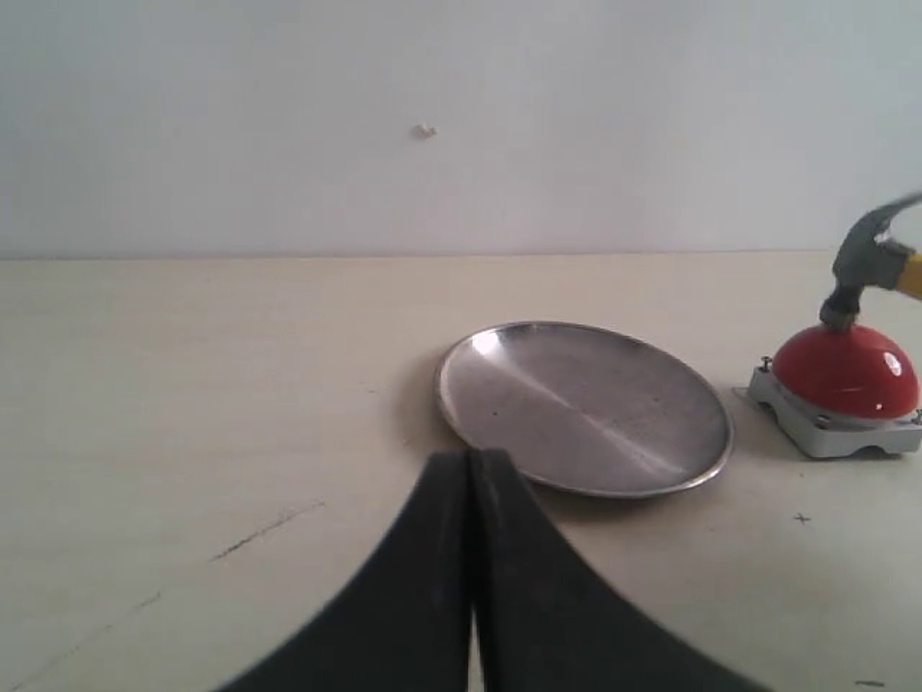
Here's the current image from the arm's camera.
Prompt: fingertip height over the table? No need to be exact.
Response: approximately 201 mm

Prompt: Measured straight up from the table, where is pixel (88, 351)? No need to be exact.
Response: approximately 0 mm

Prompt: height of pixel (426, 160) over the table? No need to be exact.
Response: approximately 98 mm

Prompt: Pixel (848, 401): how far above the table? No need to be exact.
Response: approximately 41 mm

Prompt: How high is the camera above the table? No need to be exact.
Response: approximately 285 mm

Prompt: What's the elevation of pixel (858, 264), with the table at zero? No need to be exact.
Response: approximately 128 mm

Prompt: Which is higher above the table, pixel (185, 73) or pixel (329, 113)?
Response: pixel (185, 73)

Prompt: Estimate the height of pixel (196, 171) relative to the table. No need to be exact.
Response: approximately 83 mm

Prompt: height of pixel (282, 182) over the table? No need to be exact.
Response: approximately 74 mm

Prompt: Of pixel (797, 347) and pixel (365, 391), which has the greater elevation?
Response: pixel (797, 347)

